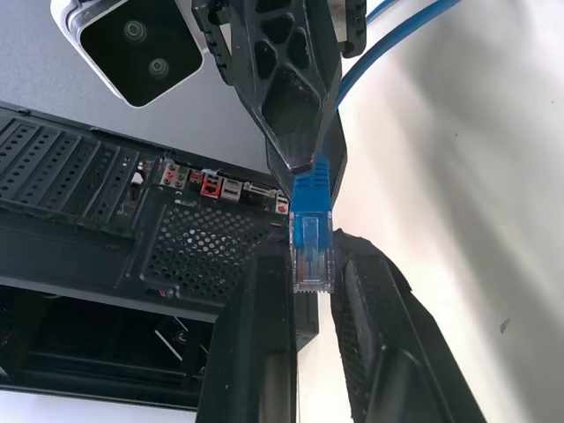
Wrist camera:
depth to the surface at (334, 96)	0.079 m
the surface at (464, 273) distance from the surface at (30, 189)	0.365 m
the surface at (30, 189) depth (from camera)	0.324 m
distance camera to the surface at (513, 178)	0.148 m
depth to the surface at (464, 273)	0.161 m
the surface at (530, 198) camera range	0.138 m
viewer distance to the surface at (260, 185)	0.407 m
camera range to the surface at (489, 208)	0.157 m
